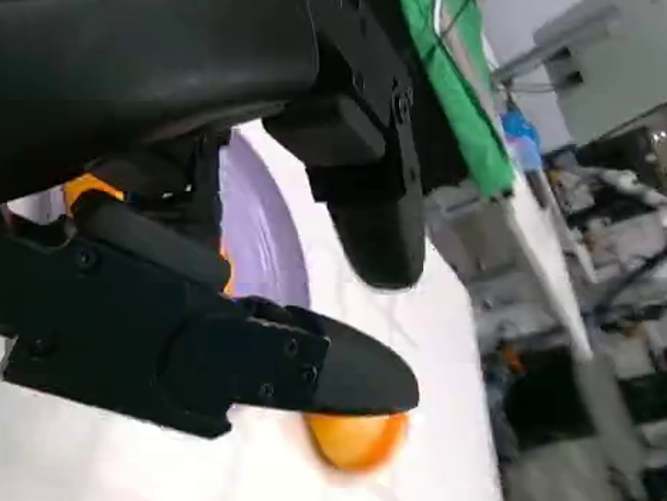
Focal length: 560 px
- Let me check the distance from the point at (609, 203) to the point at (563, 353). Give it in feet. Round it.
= 2
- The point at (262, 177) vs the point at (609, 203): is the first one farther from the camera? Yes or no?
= No
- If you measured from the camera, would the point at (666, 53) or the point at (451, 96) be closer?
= point at (451, 96)
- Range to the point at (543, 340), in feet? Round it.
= 8
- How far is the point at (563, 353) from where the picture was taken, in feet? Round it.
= 8
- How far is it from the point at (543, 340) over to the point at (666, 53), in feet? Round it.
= 5
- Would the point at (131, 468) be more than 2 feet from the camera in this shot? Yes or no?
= No
